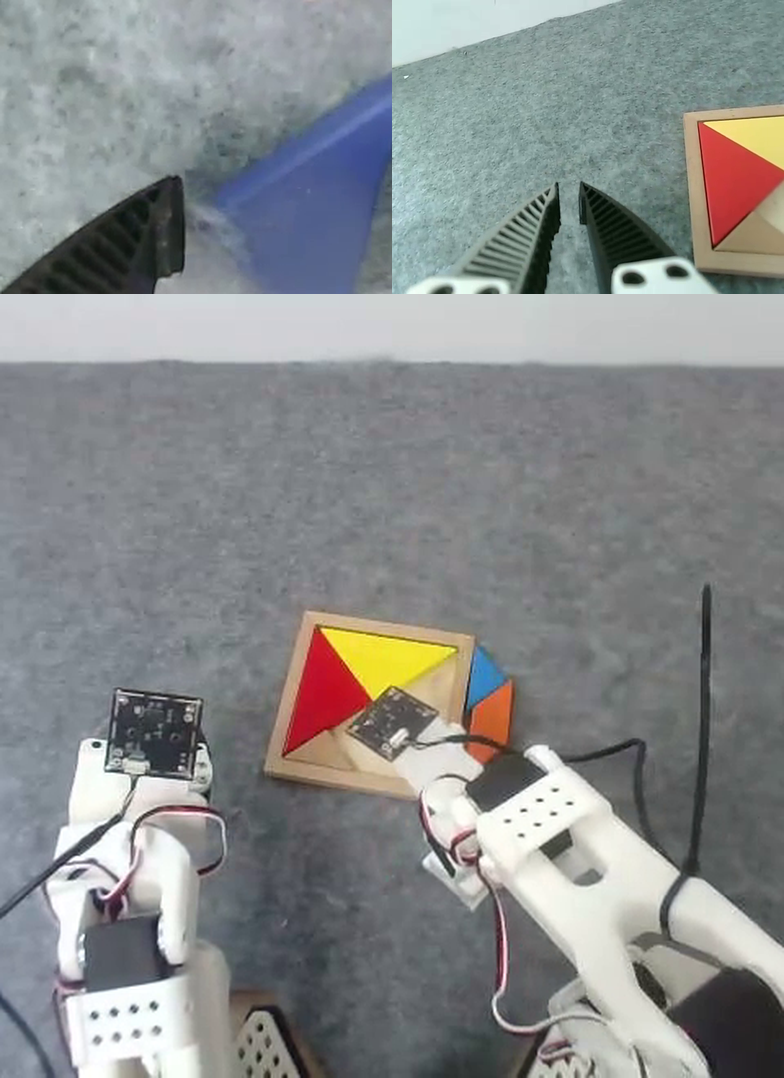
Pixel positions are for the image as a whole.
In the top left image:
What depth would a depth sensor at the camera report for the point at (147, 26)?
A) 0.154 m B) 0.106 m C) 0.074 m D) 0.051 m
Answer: B) 0.106 m
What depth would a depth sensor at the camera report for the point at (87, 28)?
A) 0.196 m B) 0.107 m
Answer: B) 0.107 m
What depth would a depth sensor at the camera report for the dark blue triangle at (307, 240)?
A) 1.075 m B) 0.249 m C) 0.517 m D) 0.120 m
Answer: D) 0.120 m
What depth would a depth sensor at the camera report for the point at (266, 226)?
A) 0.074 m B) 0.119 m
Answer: B) 0.119 m
